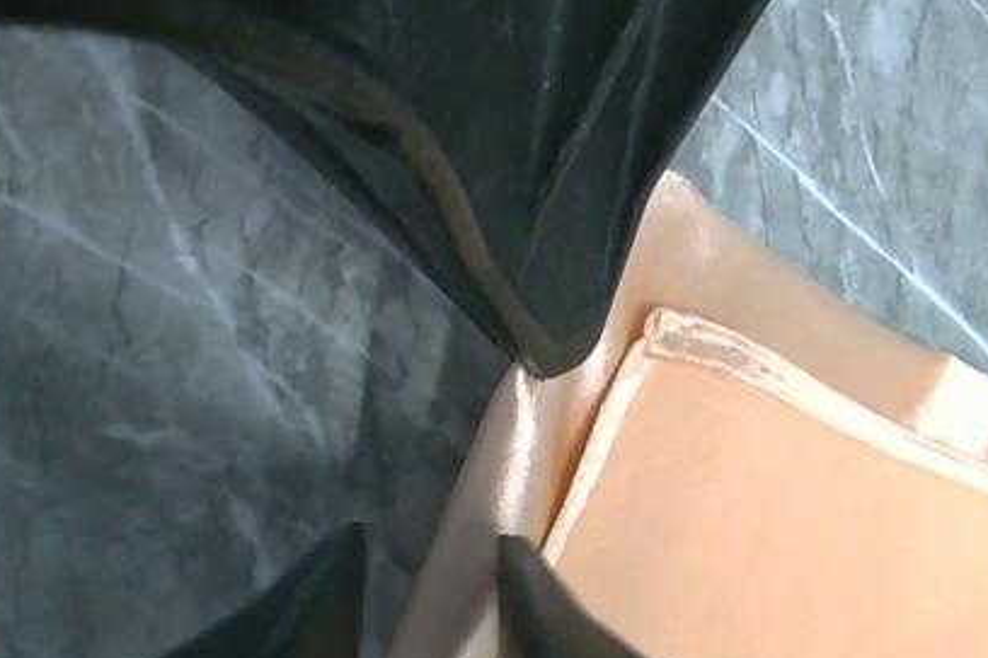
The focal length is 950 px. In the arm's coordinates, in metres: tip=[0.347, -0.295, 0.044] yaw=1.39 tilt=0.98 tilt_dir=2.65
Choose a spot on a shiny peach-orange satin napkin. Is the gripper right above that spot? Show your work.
Shiny peach-orange satin napkin: pixel (843, 530)
Going straight down, the gripper lands at: (371, 545)
Offset right in the picture ≈ 0.116 m
Offset up in the picture ≈ 0.001 m
Picture right, in the arm's axes = (cos(yaw), sin(yaw)) = (cos(1.39), sin(1.39)) = (0.180, 0.984)
Picture up, in the arm's axes = (-sin(yaw), cos(yaw)) = (-0.984, 0.180)
Move = offset right × picture right + offset up × picture up = 0.116 × (0.180, 0.984) + 0.001 × (-0.984, 0.180) = (0.020, 0.114) m
Goal = tip + move = (0.347, -0.295) + (0.020, 0.114) = (0.367, -0.181) m
Distance to move = √(0.020² + 0.114²) = 0.116 m
Lined up (within 0.02 m)? 0.116 ≥ 0.02, so no
